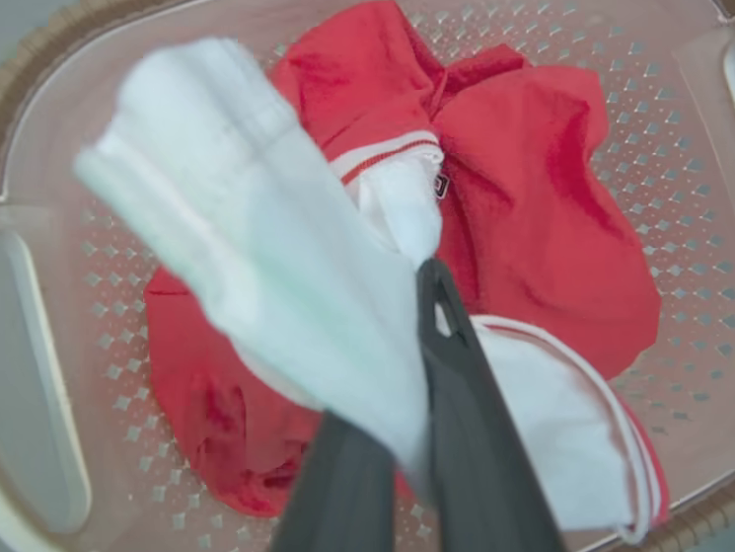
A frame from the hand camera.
**Pick the farther one: point column 700, row 268 or point column 180, row 17.**
Of point column 700, row 268 and point column 180, row 17, the more remote from the camera is point column 700, row 268.

**What distance separates point column 52, row 241 from the camera?**
The camera is separated from point column 52, row 241 by 19.7cm.

**Point column 104, row 526 — depth?**
The camera is separated from point column 104, row 526 by 18.3cm.

